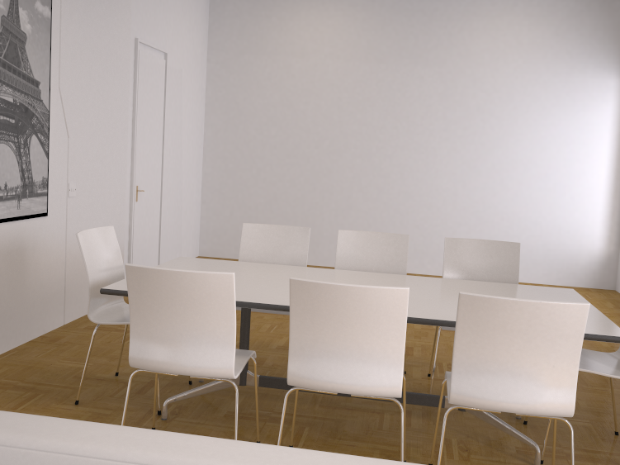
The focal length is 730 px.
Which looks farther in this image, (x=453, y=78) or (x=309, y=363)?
(x=453, y=78)

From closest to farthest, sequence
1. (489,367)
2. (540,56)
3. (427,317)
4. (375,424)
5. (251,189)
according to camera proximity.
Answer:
1. (489,367)
2. (427,317)
3. (375,424)
4. (540,56)
5. (251,189)

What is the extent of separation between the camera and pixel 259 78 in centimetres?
933

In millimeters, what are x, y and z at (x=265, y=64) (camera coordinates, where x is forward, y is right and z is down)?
(9296, -569, -2135)

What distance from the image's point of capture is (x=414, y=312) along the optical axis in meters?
3.40

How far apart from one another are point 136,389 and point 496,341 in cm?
227

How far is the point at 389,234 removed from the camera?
16.1 feet

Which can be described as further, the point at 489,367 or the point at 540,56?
the point at 540,56

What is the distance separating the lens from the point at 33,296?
5.12m

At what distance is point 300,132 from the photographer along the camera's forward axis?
9.32m

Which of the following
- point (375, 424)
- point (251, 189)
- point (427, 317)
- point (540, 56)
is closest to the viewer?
point (427, 317)

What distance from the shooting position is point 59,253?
5462mm

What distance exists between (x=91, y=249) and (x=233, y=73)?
575cm

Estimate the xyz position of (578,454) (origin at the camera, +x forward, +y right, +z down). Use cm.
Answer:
(374, 134, 111)

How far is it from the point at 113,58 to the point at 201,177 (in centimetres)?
345

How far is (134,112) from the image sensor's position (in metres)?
7.09

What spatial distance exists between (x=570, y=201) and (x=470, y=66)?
6.57ft

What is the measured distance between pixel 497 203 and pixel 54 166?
18.4ft

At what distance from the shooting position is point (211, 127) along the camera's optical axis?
948 centimetres

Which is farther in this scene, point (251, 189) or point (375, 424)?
point (251, 189)

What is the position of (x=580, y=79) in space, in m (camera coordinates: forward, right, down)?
(8.78, 3.18, -1.80)

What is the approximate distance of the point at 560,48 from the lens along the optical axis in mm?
8779

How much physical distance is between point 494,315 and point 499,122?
654 cm
